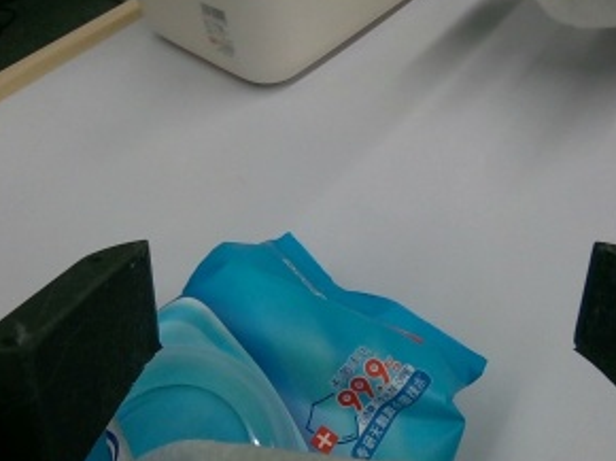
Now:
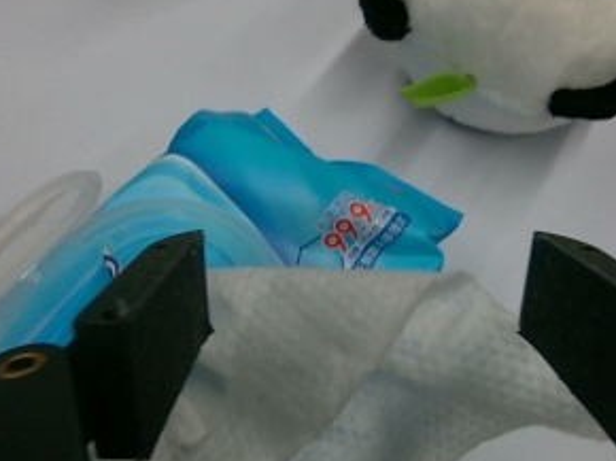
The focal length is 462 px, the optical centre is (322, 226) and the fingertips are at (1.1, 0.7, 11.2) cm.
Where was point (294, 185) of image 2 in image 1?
[310, 336]
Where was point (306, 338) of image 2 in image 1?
out of view
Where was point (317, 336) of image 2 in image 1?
out of view
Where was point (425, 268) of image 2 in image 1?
[443, 437]
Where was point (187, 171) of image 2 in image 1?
[203, 316]
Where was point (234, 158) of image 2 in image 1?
[251, 304]
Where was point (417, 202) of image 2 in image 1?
[438, 350]
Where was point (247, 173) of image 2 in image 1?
[263, 320]
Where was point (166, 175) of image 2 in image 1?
[181, 319]
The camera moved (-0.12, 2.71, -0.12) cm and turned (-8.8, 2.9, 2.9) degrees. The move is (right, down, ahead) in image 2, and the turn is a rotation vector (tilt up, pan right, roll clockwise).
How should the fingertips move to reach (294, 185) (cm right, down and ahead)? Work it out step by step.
In image 1: (310, 336)
Lens distortion: small
Corrected for the turn = (310, 336) rotated by (8.8, -2.9, -2.9) degrees = (291, 264)
Shift in y = 264 − 185 = 79 px
Pixels from centre = 264 − 226 = 38 px
Depth = (focal length × move down − pixels from centre × move ahead) / shift = (462 × 2.71 − 38 × (-0.12)) / 79 = (1252.02 − (-4.56)) / 79 = 1256.58 / 79 = 15.9 cm
Right of the camera = (x − centre x) × depth / focal length = (294 − 322) × 15.9 / 462 = -1.0 cm
Down from the camera = (y − centre y) × depth / focal length = (185 − 226) × 15.9 / 462 = -1.4 cm
From the fingertips = (right, down, depth) − fingertips = (-1.0, -1.4, 15.9) − (1.1, 0.7, 11.2) = (-2.1, -2.1, 4.7) cm
Is that point where the fingertips would close? no
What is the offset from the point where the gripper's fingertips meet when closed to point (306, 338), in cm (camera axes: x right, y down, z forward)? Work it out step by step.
In image 1: out of view, so can't triangulate
Estimated depth ≈ 11.8 cm
Right of the camera = (x − centre x) × depth / focal length = (306 − 322) × 11.8 / 462 = -0.4 cm
Down from the camera = (y − centre y) × depth / focal length = (338 − 226) × 11.8 / 462 = 2.9 cm
From the fingertips = (right, down, depth) − fingertips = (-0.4, 2.9, 11.8) − (1.1, 0.7, 11.2) = (-1.5, 2.2, 0.6) cm
Is that point where the fingertips would close? no
